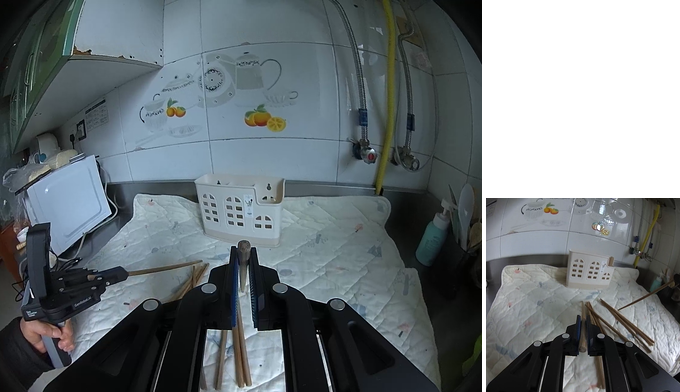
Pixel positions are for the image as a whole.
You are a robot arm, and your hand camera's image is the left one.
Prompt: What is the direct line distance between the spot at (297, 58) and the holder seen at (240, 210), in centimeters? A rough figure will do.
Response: The distance is about 38 centimeters.

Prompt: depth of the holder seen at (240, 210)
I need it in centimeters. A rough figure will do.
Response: About 39 centimeters.

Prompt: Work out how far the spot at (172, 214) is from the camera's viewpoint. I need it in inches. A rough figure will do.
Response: About 21 inches from the camera.

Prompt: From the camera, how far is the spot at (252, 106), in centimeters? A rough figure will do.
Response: 41 centimeters from the camera.

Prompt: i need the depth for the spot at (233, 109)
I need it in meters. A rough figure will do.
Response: About 0.43 meters.

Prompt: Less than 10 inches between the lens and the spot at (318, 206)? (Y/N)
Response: N

